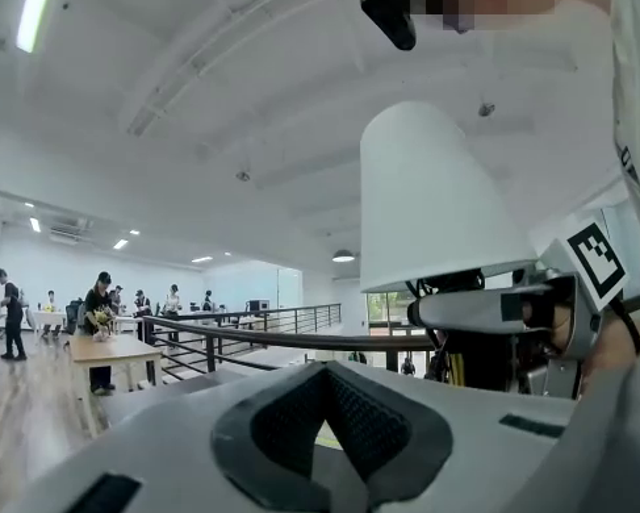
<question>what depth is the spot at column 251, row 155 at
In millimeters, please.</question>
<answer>Estimated at 3184 millimeters.</answer>
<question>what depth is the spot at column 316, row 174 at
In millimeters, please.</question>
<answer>Estimated at 3866 millimeters.</answer>
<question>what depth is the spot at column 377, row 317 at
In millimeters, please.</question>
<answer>Estimated at 8031 millimeters.</answer>
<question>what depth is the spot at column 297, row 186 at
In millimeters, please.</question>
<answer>Estimated at 4234 millimeters.</answer>
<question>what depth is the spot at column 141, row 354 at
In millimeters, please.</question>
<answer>Estimated at 1305 millimeters.</answer>
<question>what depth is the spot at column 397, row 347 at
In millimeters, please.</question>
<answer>Estimated at 894 millimeters.</answer>
